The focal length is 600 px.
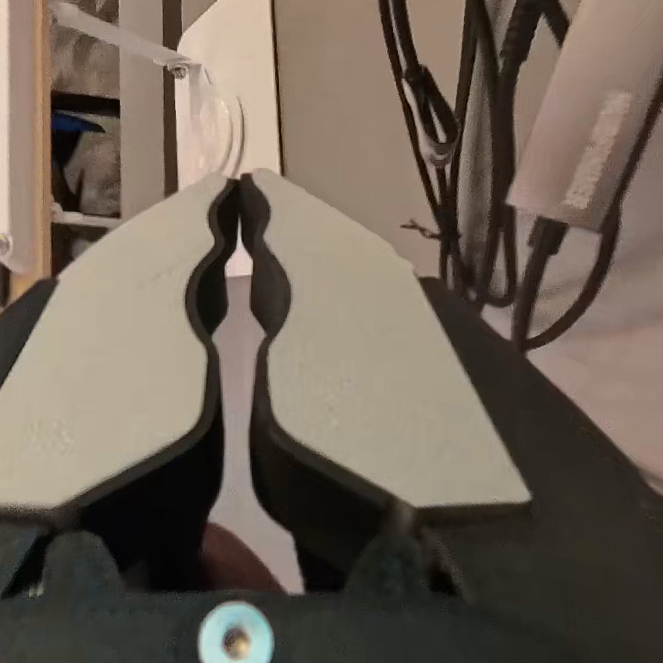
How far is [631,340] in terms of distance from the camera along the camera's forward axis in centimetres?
24.0

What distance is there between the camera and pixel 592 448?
7.8cm

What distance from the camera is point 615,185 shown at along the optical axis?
0.434 feet

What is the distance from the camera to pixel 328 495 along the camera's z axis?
0.071 m

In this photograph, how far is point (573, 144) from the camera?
0.134m

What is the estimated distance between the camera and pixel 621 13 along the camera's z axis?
123mm

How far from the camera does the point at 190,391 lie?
0.250 feet

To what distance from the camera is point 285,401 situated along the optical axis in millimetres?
77

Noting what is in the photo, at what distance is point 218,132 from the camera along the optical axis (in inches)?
17.46
